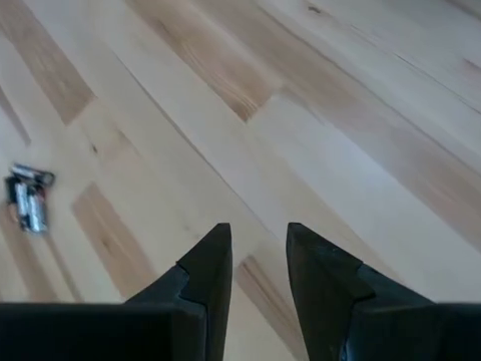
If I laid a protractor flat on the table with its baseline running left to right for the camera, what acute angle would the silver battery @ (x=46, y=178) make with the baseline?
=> 15°
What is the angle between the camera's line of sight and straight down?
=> 22°
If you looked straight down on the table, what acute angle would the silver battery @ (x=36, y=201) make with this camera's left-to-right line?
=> 72°
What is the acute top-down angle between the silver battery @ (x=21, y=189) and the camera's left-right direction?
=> 80°
